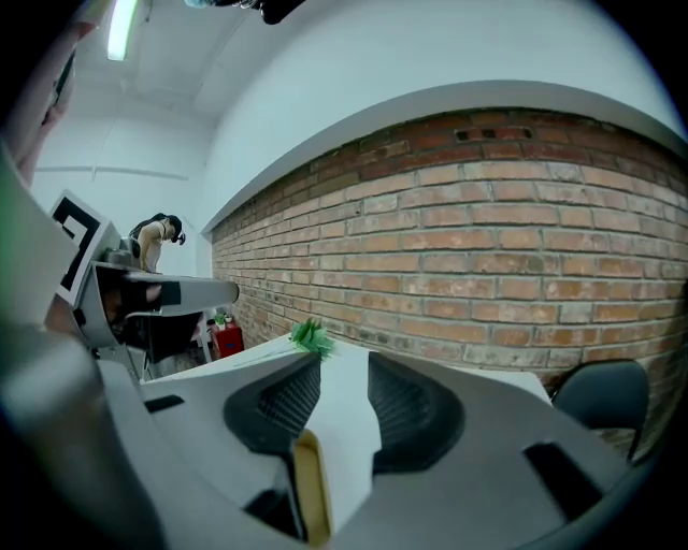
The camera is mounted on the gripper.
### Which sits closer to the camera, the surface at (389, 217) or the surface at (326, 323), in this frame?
Pretty sure it's the surface at (389, 217).

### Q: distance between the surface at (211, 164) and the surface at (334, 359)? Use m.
Somewhere around 2.040 m.

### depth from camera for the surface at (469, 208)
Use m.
0.316 m or so.

